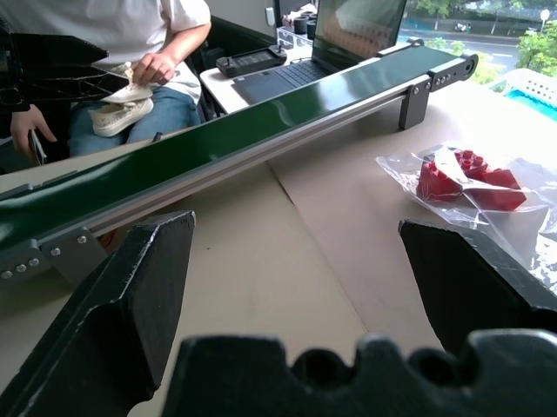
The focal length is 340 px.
**Question:** Now find how far pixel <405, 127> is from pixel <446, 138>.
Options: 10 cm | 6 cm
**Answer:** 6 cm

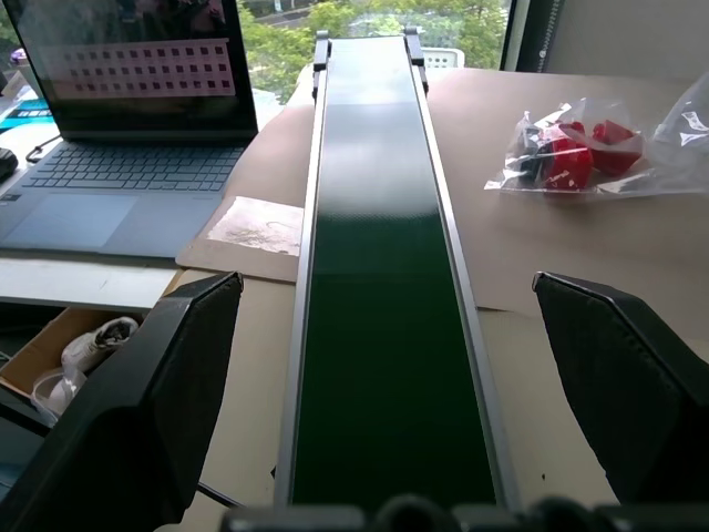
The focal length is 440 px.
**Question:** Now find how far pixel <562, 237> is from pixel <401, 160>.
Options: 7 cm | 14 cm | 28 cm
**Answer:** 14 cm

